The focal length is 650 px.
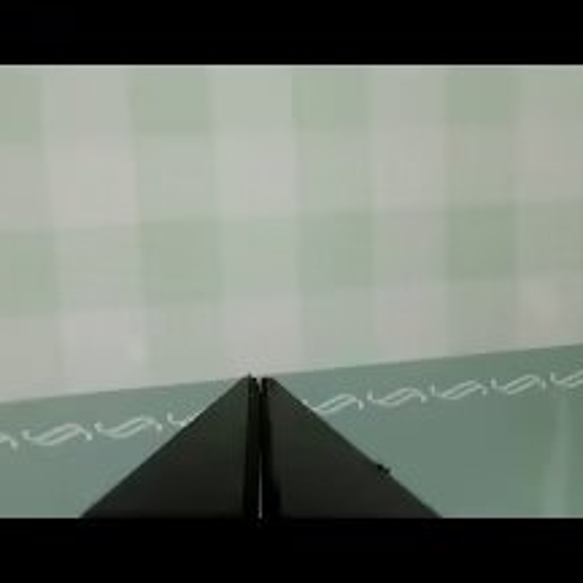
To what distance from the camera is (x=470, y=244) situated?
34.2 centimetres

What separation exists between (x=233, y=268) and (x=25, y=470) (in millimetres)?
142

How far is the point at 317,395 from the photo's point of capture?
336 mm

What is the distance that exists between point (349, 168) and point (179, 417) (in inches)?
5.93

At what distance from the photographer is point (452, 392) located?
35.1 cm

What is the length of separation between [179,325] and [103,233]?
57mm

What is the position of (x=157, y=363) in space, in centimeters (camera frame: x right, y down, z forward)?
(-6.6, 3.5, 31.8)

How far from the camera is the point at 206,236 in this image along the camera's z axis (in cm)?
31.5

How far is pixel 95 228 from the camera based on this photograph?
0.305 meters

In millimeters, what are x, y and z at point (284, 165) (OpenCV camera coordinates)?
(-3, -61, 318)

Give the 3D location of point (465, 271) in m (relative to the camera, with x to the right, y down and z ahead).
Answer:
(0.091, -0.011, 0.343)

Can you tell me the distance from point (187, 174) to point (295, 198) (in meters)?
0.054

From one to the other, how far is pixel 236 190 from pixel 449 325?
0.133m

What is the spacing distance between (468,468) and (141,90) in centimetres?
26.0

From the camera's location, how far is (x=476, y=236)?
1.121 feet

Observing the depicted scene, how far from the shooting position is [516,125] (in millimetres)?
338

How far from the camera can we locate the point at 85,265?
306 millimetres

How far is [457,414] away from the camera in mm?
353
